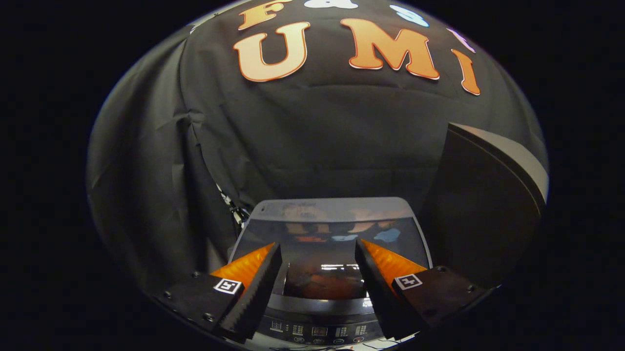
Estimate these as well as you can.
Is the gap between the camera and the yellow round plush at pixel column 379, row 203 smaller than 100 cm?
I can't spot any yellow round plush.
i need the depth for the black cloth wall at pixel column 312, row 136
The black cloth wall at pixel column 312, row 136 sits about 56.4 cm away.
How far away does the point at column 417, row 173 sit from the point where this was shot?
57.3 cm, roughly.
How far does the point at column 214, row 238 lie from the point of view of this shot?
I'd say 63.1 cm.
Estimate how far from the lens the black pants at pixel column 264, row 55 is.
I'd need a view that shows the black pants, and this one doesn't.
